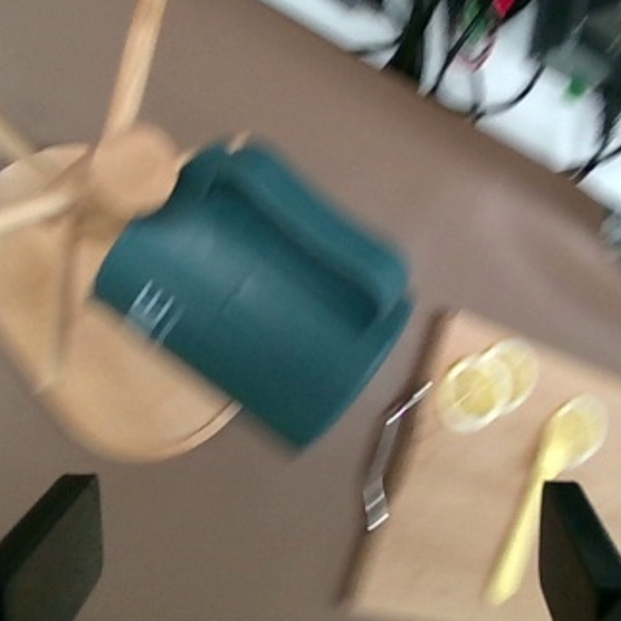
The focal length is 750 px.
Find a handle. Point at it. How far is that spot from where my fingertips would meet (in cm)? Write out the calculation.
Where the fingertips would meet: pixel (322, 522), depth ≈ 16.4 cm
Handle: pixel (510, 568), depth ≈ 61.8 cm
Ahead = object depth - fingertip depth = 61.8 - 16.4 = 45.4 cm
Right of the fingertips ≈ 12.8 cm
Down from the fingertips ≈ 21.0 cm
Total distance = sqrt(ahead^2 + right^2 + down^2) = sqrt(45.4^2 + 12.8^2 + 21.0^2) = 51.6 cm
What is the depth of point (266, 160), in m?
0.25
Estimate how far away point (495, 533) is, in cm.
61.7
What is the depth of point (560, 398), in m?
0.65
